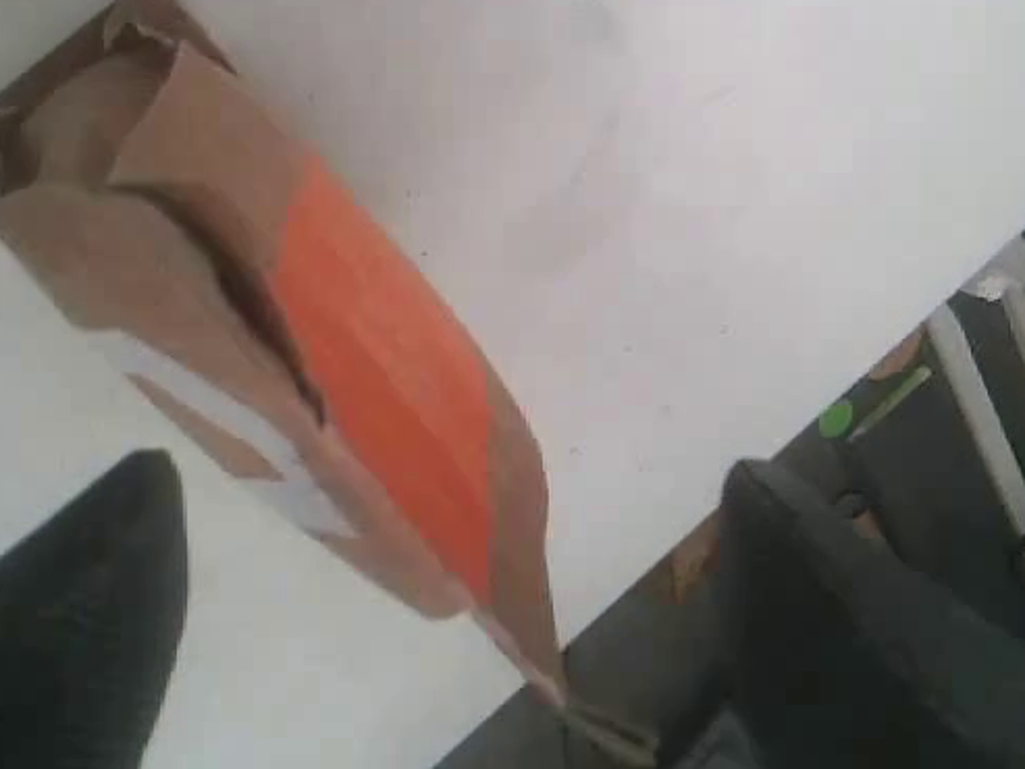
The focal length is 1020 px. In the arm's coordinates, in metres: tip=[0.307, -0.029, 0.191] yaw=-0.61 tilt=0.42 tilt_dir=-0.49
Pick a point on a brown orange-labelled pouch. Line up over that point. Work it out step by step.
Brown orange-labelled pouch: pixel (329, 348)
Where the gripper would land: (371, 438)
Offset right in the picture ≈ -0.003 m
Offset up in the picture ≈ 0.010 m
Picture right, in the arm's axes = (cos(yaw), sin(yaw)) = (cos(-0.61), sin(-0.61)) = (0.820, -0.573)
Picture up, in the arm's axes = (-sin(yaw), cos(yaw)) = (0.573, 0.820)
Move = offset right · picture right + offset up · picture up = -0.003 · (0.820, -0.573) + 0.010 · (0.573, 0.820) = (0.003, 0.010) m
Goal = tip + move = (0.307, -0.029) + (0.003, 0.010) = (0.310, -0.019) m
Length of the move = √(0.003² + 0.010²) = 0.010 m
Lined up to begin with (within 0.02 m)? 0.010 < 0.02, so yes
